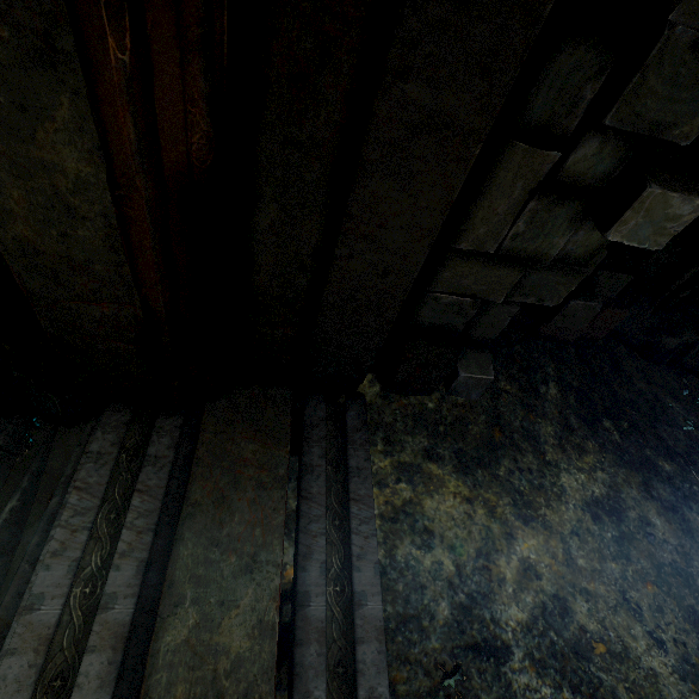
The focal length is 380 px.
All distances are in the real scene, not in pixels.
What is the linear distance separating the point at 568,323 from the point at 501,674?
2.61 m

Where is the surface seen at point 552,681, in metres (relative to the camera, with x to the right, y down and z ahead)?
(1.14, 1.87, 2.23)

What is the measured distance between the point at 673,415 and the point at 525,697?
3333 mm

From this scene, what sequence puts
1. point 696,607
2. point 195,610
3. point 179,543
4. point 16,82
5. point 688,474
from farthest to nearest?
point 688,474, point 696,607, point 179,543, point 195,610, point 16,82

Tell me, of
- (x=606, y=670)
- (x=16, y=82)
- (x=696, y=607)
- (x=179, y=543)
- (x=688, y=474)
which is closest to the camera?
(x=16, y=82)

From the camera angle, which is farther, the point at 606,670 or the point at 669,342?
the point at 669,342

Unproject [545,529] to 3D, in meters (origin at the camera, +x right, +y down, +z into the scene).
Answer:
(1.40, 1.28, 2.80)

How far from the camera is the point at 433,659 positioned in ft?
7.12

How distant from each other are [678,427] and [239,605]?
14.5 ft

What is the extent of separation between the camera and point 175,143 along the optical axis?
141 centimetres

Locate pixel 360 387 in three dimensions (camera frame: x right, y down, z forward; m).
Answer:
(0.09, 0.30, 3.07)

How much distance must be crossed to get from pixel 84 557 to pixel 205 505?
629mm

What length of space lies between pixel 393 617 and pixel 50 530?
2117 mm

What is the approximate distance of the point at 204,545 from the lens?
7.05ft

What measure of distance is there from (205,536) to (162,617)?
0.39 m

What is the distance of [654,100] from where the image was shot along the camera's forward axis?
161cm

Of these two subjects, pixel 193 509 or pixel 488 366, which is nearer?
pixel 193 509

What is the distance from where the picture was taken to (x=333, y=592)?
221 cm

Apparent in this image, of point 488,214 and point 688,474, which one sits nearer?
point 488,214

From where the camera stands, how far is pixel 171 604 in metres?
1.96

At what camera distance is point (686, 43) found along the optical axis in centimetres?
146

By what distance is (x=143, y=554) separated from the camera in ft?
6.76

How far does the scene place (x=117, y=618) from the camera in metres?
1.88
